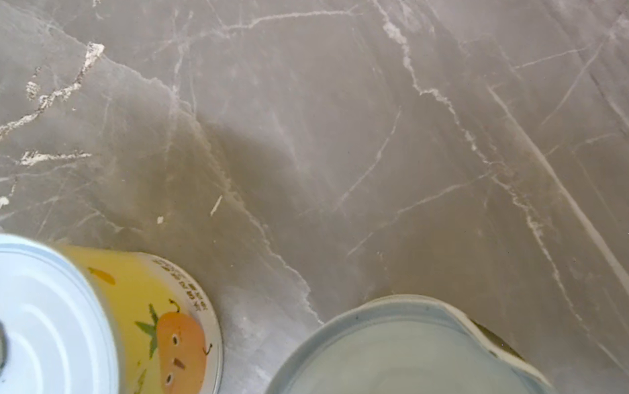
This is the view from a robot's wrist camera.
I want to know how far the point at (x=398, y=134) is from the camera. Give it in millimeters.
172mm
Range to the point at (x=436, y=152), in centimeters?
16.8cm
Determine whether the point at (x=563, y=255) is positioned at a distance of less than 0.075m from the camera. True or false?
false
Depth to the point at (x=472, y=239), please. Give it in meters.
0.160m
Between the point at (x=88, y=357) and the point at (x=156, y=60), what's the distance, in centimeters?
12.1cm
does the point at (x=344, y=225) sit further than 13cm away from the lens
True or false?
true
